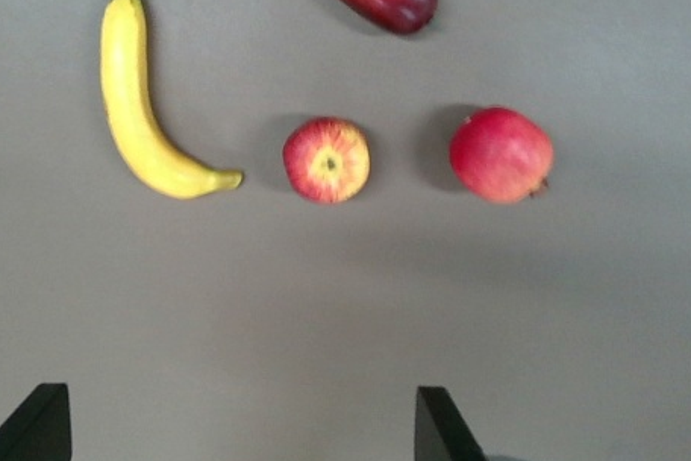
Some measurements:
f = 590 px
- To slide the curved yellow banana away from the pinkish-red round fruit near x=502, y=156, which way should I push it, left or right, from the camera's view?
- Left
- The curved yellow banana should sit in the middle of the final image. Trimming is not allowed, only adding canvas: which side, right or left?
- Left
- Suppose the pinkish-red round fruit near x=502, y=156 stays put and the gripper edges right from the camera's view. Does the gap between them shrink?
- Yes
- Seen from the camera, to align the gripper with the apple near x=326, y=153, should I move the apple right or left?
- Left
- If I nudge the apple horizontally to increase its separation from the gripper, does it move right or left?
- Right
